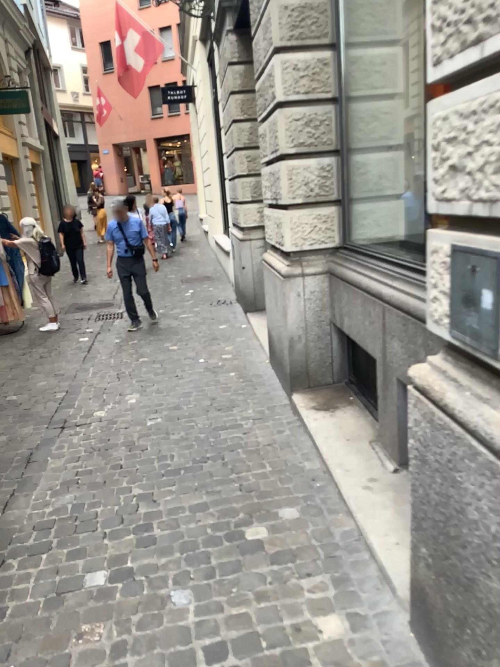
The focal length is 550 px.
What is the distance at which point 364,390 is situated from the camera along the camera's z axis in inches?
141

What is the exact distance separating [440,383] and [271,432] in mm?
2133

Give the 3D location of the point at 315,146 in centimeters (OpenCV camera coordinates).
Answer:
(43, -117, 355)

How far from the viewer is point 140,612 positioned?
1.99 m

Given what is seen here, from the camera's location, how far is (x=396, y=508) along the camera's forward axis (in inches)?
94.6

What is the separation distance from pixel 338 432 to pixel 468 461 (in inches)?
78.8

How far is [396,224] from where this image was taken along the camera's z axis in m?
3.85

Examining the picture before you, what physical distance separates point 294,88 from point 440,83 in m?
2.44

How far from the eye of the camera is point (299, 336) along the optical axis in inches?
150

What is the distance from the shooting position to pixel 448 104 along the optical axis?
4.12ft

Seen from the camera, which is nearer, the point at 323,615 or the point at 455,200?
the point at 455,200

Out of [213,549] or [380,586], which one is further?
[213,549]

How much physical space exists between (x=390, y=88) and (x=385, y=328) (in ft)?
5.95

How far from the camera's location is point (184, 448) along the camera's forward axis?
3332mm

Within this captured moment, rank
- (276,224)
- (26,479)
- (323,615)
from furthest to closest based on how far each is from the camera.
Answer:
(276,224), (26,479), (323,615)

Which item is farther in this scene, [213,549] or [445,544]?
[213,549]

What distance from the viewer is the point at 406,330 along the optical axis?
2504 mm

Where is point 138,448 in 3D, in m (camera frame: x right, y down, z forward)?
(-0.69, 0.76, 3.39)

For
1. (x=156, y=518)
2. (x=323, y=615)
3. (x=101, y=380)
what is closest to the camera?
(x=323, y=615)

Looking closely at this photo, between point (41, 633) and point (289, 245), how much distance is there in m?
2.69

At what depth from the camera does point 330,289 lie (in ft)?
12.3

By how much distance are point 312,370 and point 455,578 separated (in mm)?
2535

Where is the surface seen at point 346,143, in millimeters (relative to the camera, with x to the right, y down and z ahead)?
(648, -1215, 3627)
